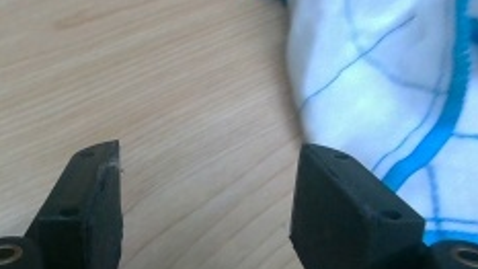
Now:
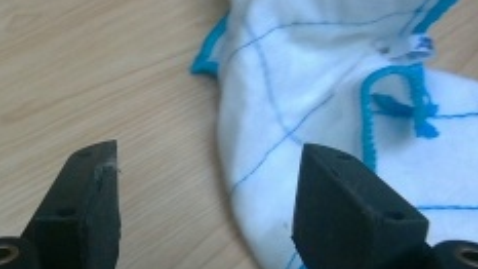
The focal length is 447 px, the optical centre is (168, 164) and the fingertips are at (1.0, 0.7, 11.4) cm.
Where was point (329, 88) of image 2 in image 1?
[409, 9]
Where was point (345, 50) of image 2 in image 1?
out of view
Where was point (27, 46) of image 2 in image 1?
out of view
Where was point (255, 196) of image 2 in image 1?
[328, 111]
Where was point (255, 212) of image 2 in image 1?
[328, 127]
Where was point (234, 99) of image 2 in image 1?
[310, 8]
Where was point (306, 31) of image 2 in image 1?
out of view
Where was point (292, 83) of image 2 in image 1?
out of view
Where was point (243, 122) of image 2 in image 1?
[318, 33]
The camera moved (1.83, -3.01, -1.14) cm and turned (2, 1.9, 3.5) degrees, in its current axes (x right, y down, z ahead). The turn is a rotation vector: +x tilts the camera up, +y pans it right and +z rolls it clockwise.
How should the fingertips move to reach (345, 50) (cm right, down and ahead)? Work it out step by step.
Same point in image 1: out of view, so can't triangulate
Depth ~ 20.3 cm
Right of the camera = (x - centre x) * depth / focal length = (345 - 168) * 20.3 / 447 = 8.0 cm
Down from the camera = (y - centre y) * depth / focal length = (50 - 164) * 20.3 / 447 = -5.2 cm
From the fingertips = (right, down, depth) - fingertips = (8.0, -5.2, 20.3) - (1.0, 0.7, 11.4) = (7.0, -5.9, 8.9) cm
Is that point where the fingertips would close? no
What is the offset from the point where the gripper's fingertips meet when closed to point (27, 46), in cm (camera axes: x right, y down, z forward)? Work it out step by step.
Same point in image 1: out of view, so can't triangulate
Depth ~ 23.4 cm
Right of the camera = (x - centre x) * depth / focal length = (27 - 168) * 23.4 / 447 = -7.4 cm
Down from the camera = (y - centre y) * depth / focal length = (46 - 164) * 23.4 / 447 = -6.2 cm
From the fingertips = (right, down, depth) - fingertips = (-7.4, -6.2, 23.4) - (1.0, 0.7, 11.4) = (-8.4, -6.9, 12.0) cm
Is that point where the fingertips would close? no
